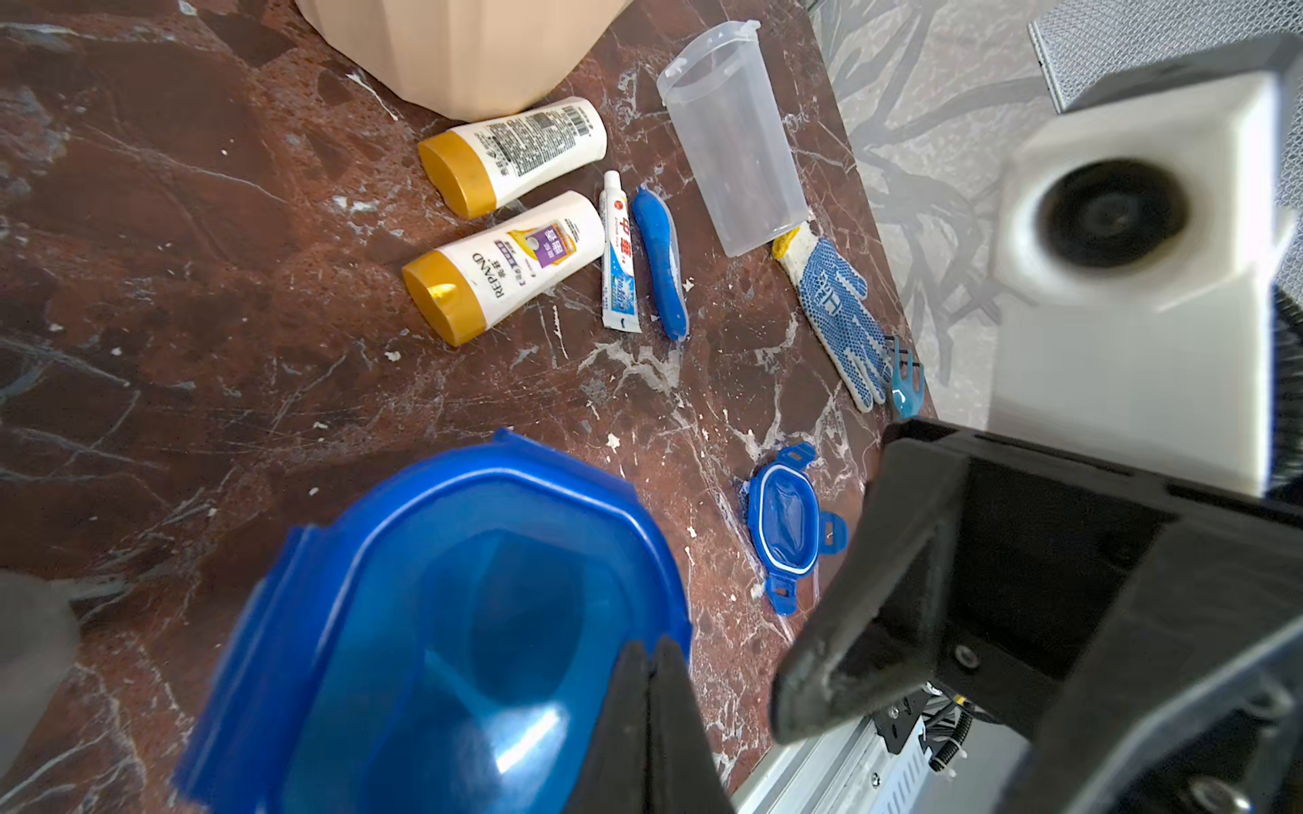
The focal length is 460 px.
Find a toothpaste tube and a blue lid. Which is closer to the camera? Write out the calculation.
Toothpaste tube: at (617, 261), depth ≈ 30.3 cm
Blue lid: at (798, 532), depth ≈ 37.6 cm
Depths: 30.3 < 37.6
Closer: toothpaste tube
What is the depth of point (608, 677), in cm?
9.4
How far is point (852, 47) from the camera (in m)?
0.675
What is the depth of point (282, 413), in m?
0.188
